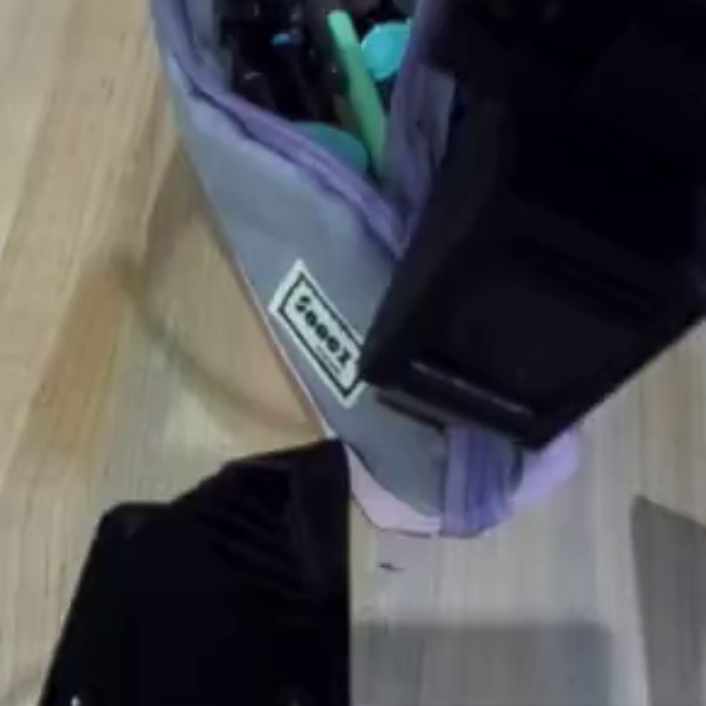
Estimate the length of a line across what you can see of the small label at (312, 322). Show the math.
True size ≈ 3.9 cm
Endpoints: (281, 282), (361, 386)
Size in the image = √((361 − 281)² + (386 − 282)²) = 131 px
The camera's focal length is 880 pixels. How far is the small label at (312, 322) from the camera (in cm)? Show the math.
Distance = focal length × true size ÷ size in the image = 880 × 3.9 ÷ 131 = 26.2 cm
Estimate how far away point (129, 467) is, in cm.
28.4
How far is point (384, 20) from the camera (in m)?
0.308
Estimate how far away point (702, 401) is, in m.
0.299
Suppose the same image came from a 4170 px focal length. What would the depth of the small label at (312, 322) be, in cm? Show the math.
Distance = focal length × true size ÷ size in the image = 4170 × 3.9 ÷ 131 = 124.1 cm
